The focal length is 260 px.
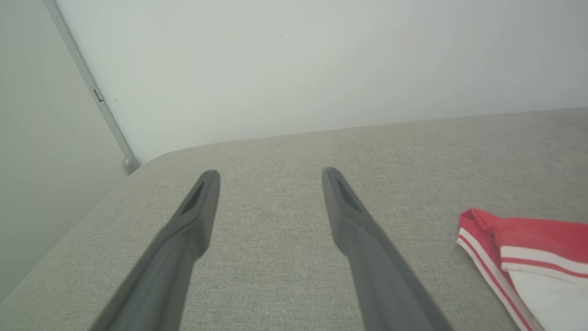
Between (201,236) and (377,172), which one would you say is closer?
(201,236)

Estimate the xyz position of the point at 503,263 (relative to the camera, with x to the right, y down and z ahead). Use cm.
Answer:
(15.4, 7.2, 19.1)

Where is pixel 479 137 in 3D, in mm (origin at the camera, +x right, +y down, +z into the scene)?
(269, -41, 376)

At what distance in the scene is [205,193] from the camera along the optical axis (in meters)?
0.09

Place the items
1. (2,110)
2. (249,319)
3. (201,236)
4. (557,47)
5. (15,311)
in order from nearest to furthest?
1. (201,236)
2. (249,319)
3. (15,311)
4. (2,110)
5. (557,47)

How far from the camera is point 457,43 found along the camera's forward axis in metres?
0.56

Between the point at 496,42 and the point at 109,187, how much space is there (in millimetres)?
1089

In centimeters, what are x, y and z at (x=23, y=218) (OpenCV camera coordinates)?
(-60.6, 12.0, 53.0)

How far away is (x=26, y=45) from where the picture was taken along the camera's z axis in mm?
534

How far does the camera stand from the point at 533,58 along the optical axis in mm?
561

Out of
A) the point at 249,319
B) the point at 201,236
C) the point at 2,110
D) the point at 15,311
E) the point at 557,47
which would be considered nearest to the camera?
the point at 201,236

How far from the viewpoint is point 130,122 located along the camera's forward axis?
78.9 cm

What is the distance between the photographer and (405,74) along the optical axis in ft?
2.00

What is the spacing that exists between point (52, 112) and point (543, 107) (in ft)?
3.96

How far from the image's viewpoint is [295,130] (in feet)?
2.38

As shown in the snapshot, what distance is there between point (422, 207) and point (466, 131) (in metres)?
0.20

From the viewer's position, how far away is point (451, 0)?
1.715 feet

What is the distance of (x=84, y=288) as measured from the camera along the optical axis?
0.26 metres

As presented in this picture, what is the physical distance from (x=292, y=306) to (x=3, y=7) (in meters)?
0.83

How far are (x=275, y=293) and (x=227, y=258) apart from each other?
65 millimetres

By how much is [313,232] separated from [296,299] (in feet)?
0.23

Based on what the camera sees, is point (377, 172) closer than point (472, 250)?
No
